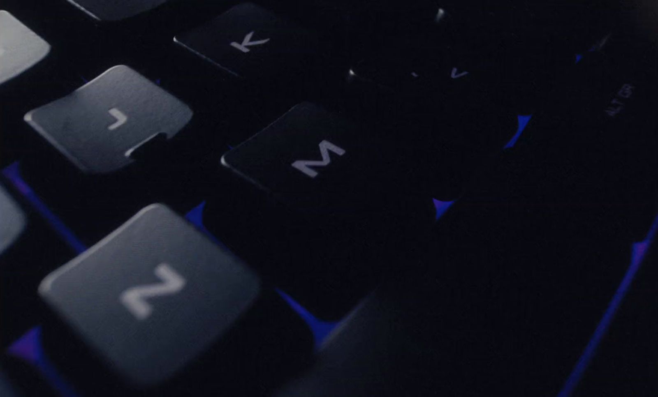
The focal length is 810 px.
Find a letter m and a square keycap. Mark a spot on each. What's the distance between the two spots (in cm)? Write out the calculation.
Letter m: at (318, 163), depth: about 7.2 cm
Square keycap: at (151, 295), depth: about 6.3 cm
Offset across the image: about 1.7 cm
Depth offset = 7.2 - 6.3 = 0.9 cm
Distance = sqrt(offset across the image^2 + depth offset^2) = sqrt(1.7^2 + 0.9^2) = 1.9 cm
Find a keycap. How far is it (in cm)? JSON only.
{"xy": [318, 207], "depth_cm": 6.8}
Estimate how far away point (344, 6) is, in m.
0.082
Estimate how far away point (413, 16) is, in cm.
8.6
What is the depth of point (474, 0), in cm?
8.0
